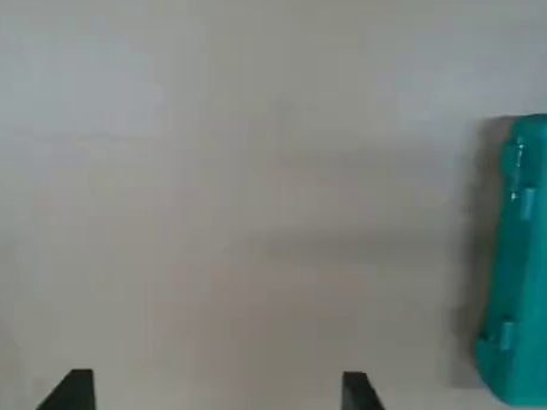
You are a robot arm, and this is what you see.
The surface at column 143, row 130 sits 523 millimeters from the camera.
The surface at column 545, row 322 sits 528 millimeters from the camera.
Of the surface at column 6, row 0 and the surface at column 85, row 385, the one sitting further away is the surface at column 6, row 0.
Measured from the camera, the surface at column 79, row 38 is 499 millimeters away.
In camera coordinates, the surface at column 2, row 312 has a depth of 545 millimeters.
distance from the surface at column 79, row 38 to the surface at column 17, row 141 is roughly 135 millimeters
The distance separating the surface at column 6, row 0 and the surface at column 143, row 130 is roughly 195 millimeters.
